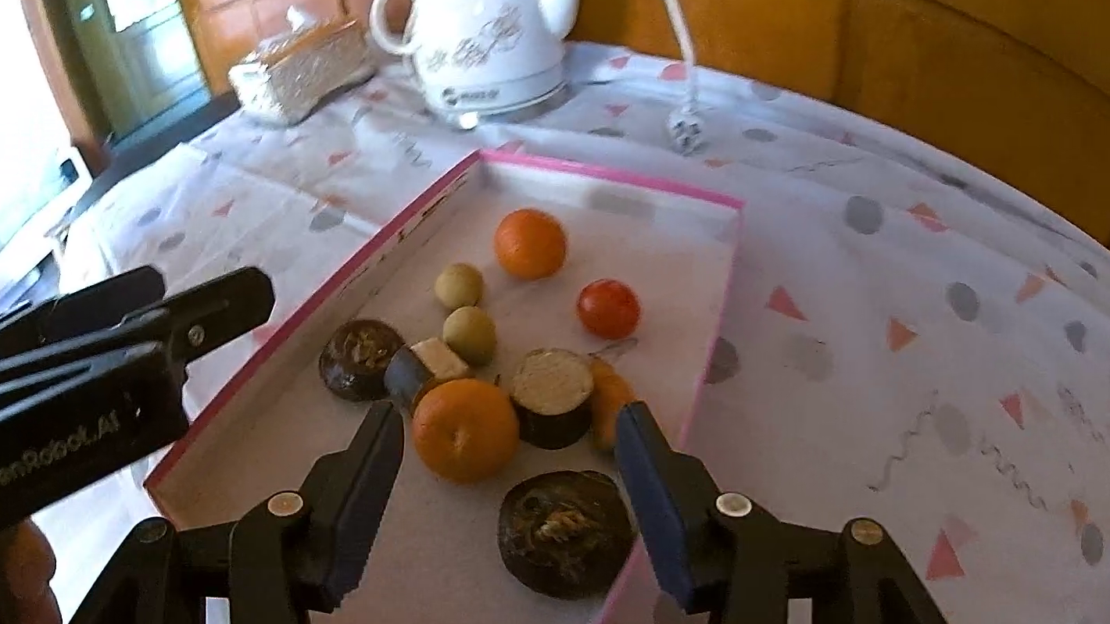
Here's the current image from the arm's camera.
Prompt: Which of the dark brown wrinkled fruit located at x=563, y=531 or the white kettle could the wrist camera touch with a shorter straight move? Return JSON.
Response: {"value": "the dark brown wrinkled fruit"}

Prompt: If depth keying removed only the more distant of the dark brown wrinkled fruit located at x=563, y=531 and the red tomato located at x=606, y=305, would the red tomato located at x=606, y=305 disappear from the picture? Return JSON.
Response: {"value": "yes"}

